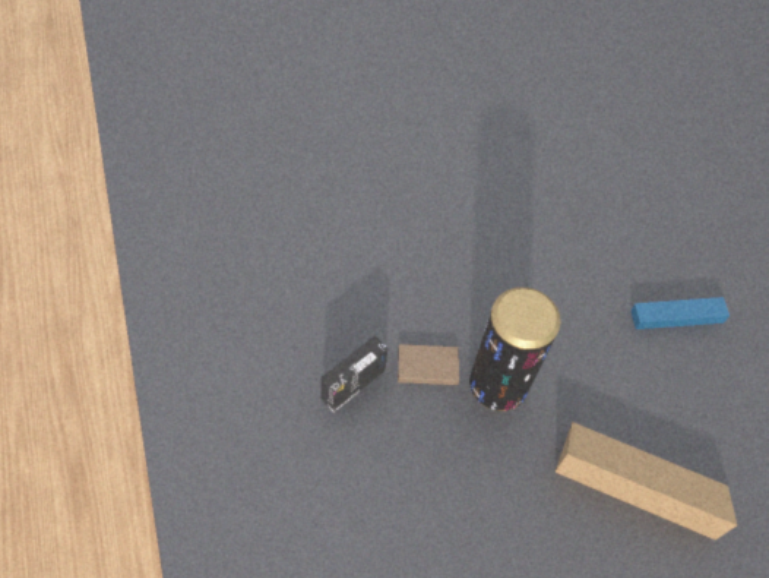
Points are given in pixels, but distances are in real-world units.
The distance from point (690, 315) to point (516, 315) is 233 millimetres.
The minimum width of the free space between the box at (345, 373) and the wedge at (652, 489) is 168 millimetres.
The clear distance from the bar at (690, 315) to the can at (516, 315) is 118 millimetres.
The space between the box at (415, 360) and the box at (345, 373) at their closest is 12 millimetres.
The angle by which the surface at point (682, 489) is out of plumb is 47 degrees.
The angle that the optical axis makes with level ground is 60 degrees.
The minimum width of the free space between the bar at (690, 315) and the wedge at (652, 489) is 113 millimetres.
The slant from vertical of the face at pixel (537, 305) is 90 degrees.
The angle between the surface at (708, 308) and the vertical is 90 degrees.
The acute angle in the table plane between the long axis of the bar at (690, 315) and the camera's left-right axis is 6 degrees.
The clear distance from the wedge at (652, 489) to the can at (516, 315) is 45 millimetres.
